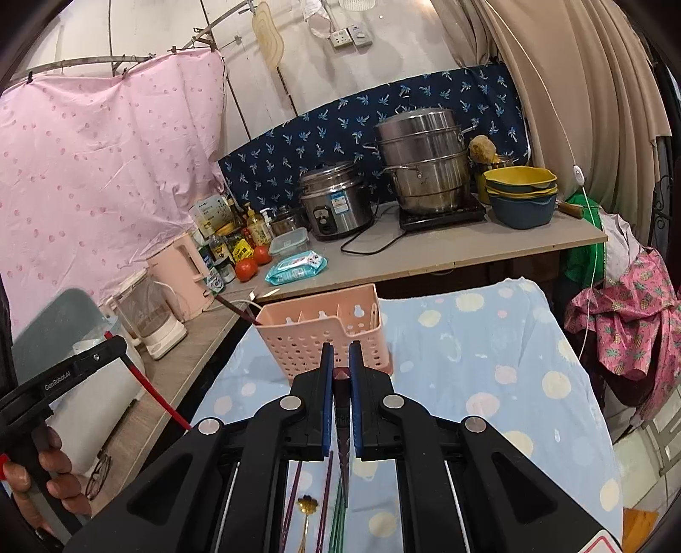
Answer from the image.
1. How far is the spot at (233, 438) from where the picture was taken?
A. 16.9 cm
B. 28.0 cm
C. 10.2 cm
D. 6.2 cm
D
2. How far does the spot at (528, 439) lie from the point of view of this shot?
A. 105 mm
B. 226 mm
B
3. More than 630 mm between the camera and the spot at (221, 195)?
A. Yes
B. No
A
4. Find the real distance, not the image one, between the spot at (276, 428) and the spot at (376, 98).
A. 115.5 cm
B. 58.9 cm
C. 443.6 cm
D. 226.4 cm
A
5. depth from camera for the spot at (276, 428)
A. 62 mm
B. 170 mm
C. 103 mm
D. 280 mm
A
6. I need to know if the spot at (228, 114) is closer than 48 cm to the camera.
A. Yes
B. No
B
